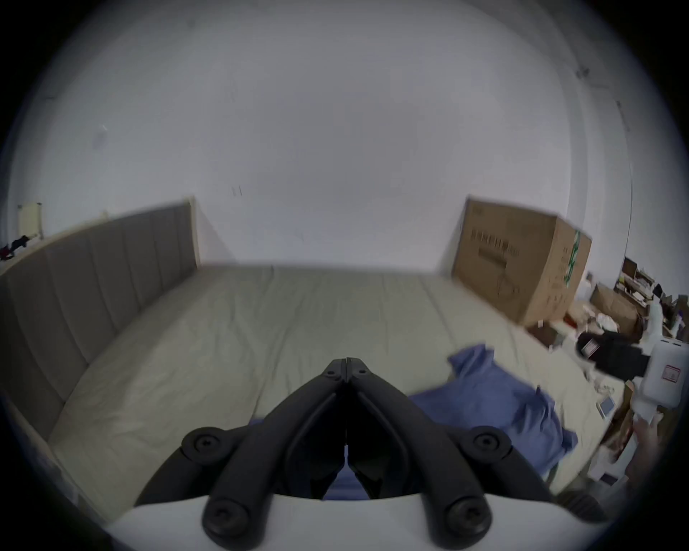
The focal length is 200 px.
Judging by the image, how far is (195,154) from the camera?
2.480 ft

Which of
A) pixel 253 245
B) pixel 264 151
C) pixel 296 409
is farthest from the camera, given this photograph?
pixel 253 245

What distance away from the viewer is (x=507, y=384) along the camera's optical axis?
0.382 m

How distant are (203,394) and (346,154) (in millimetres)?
1059

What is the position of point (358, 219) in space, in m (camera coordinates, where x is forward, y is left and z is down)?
(1.014, -0.068, -0.290)

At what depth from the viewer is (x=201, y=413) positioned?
10.66 inches

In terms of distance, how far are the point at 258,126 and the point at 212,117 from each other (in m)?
0.291

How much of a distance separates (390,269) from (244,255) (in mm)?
813

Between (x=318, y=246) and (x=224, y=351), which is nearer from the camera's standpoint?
(x=224, y=351)

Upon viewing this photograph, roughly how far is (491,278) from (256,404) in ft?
3.503

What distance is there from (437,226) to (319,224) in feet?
2.194

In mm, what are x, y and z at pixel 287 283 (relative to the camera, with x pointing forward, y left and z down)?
(842, 244, 30)

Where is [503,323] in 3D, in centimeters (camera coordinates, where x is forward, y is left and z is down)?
(66.7, -65.9, 19.5)

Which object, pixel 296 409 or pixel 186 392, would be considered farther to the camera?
pixel 186 392

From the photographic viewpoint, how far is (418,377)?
0.428m

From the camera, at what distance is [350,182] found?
3.074 ft

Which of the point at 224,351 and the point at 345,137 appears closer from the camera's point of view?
the point at 224,351

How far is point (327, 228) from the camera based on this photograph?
1.014 meters

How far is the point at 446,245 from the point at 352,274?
618mm

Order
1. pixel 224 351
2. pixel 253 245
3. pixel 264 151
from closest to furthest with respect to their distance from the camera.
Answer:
pixel 224 351 < pixel 264 151 < pixel 253 245

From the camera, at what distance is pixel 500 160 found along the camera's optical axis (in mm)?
935

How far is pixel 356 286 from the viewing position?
0.881 m

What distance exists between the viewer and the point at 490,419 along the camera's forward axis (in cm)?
29.7
